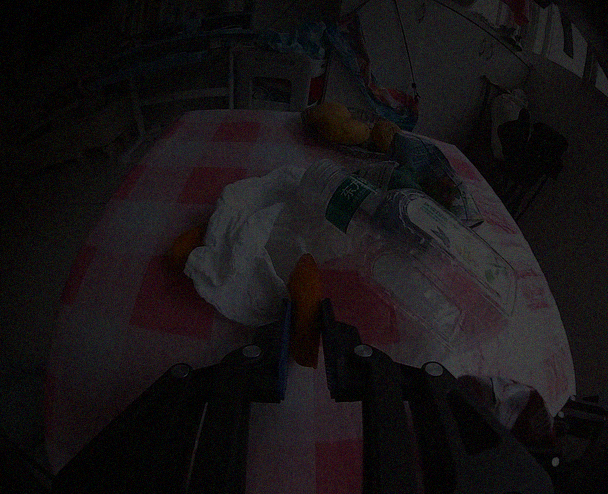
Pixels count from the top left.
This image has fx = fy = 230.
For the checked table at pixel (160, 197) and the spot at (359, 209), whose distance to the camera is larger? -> the checked table at pixel (160, 197)
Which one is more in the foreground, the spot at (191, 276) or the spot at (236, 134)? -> the spot at (191, 276)
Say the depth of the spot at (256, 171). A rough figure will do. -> ~215 mm
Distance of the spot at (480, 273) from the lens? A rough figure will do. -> ~97 mm
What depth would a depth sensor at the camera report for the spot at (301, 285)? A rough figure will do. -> ~123 mm
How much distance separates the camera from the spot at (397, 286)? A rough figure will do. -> ~129 mm
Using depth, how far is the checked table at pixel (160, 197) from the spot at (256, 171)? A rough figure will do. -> ~94 mm
